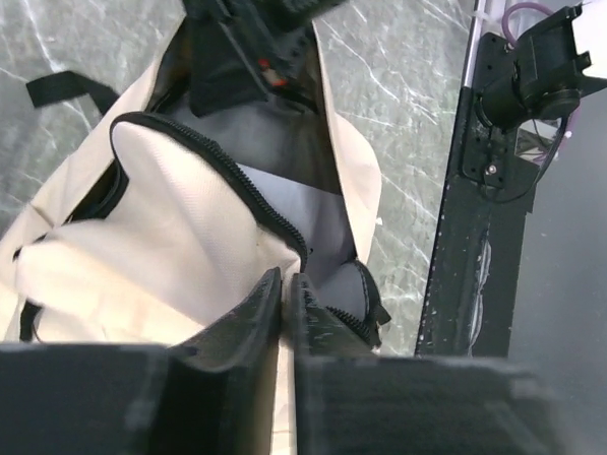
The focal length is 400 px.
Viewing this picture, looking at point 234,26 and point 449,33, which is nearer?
point 234,26

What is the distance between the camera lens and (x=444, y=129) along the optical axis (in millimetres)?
489

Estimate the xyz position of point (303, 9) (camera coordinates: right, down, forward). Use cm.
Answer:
(0.0, -12.8, 23.4)

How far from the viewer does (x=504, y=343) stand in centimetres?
46.7

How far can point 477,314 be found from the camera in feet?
1.520

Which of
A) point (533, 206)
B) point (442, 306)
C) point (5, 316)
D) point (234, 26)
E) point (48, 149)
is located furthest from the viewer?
point (533, 206)

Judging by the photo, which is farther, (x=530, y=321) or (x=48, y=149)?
(x=530, y=321)

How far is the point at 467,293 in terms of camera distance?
464 mm

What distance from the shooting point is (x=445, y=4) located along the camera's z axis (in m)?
0.515

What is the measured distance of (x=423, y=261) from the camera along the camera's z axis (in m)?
0.458

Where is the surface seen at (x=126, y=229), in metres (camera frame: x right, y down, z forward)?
(-0.086, 0.001, 0.192)

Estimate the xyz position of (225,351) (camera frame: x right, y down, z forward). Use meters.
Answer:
(-0.015, 0.024, 0.076)

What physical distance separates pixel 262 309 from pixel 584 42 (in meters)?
0.402

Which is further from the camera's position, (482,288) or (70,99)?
(482,288)

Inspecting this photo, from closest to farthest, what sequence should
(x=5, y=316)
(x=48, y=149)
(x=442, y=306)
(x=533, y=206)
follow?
1. (x=5, y=316)
2. (x=48, y=149)
3. (x=442, y=306)
4. (x=533, y=206)

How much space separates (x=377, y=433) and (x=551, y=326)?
55.9cm

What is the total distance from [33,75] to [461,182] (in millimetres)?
472

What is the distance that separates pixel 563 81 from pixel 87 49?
1.522ft

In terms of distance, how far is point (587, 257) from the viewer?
1.692ft

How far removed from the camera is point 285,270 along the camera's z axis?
153mm

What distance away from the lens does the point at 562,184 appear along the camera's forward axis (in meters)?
0.521

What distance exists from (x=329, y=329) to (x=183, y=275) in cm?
9.8

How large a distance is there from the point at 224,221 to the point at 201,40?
0.161 metres
